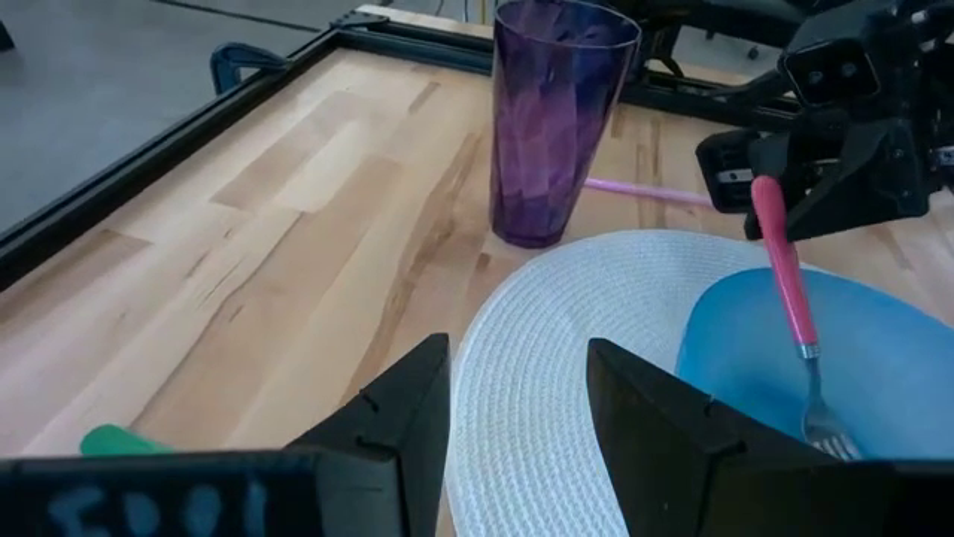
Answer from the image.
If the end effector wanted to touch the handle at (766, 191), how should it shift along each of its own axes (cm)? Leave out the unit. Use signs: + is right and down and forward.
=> (+14.8, -0.7, +17.0)
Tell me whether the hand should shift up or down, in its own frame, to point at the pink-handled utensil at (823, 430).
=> down
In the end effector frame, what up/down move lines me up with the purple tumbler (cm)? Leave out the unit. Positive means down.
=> -4.4
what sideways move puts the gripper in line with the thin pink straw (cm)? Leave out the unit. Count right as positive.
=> +14.8
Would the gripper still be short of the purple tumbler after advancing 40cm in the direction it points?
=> No
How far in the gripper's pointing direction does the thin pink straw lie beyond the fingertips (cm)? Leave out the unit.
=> 34.8
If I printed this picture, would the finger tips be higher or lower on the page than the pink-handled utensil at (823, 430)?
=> Higher
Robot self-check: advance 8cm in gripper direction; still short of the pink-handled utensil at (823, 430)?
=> Yes
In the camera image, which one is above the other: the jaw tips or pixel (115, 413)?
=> The jaw tips
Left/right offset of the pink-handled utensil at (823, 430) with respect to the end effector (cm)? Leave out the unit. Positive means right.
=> +18.8
